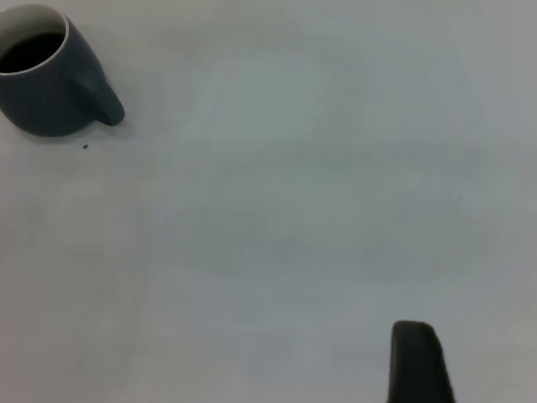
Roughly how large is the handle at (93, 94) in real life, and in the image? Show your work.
Actual size ≈ 5.0 cm
Edges: (80, 73), (113, 125)
Apparent size = sqrt((113 - 80)^2 + (125 - 73)^2) = 62 px
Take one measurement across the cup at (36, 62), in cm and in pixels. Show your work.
Actual size ≈ 10.5 cm
Edges: (4, 9), (76, 129)
Apparent size = sqrt((76 - 4)^2 + (129 - 9)^2) = 140 px
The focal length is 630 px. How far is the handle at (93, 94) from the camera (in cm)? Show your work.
Distance from the camera = focal length * actual size / apparent size = 630 * 5.0 / 62 = 50.8 cm
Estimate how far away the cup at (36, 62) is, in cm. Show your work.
Distance from the camera = focal length * actual size / apparent size = 630 * 10.5 / 140 = 47.2 cm
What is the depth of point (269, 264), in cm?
46.0
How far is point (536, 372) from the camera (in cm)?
41.9
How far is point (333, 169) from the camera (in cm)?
49.6
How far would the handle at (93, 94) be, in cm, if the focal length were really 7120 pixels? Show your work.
Distance from the camera = focal length * actual size / apparent size = 7120 * 5.0 / 62 = 574.2 cm
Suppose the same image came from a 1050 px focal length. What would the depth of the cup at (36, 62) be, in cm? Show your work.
Distance from the camera = focal length * actual size / apparent size = 1050 * 10.5 / 140 = 78.8 cm
